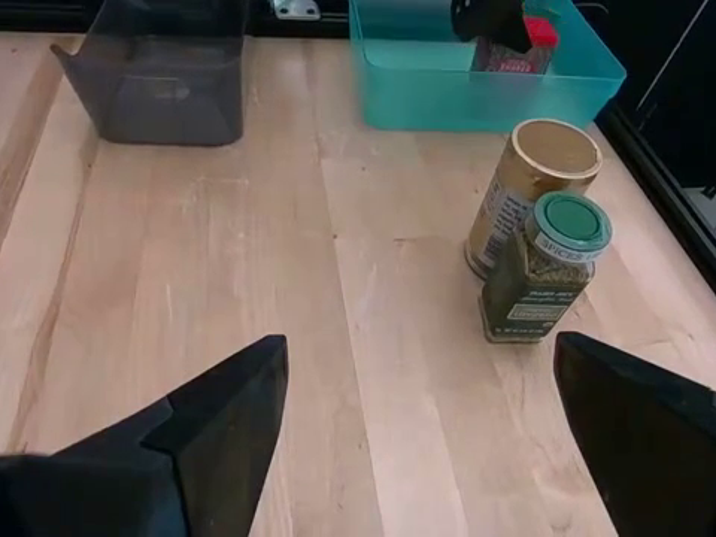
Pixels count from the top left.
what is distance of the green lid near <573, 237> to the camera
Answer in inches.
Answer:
about 10.2 in
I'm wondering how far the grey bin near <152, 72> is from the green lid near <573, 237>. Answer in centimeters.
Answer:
about 31.9 cm
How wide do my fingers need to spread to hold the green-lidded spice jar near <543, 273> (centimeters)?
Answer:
about 5.1 cm
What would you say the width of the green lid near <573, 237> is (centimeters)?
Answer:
about 4.3 cm
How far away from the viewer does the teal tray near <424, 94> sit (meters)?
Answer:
about 0.439 m
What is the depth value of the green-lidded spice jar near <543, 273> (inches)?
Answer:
about 10.8 in
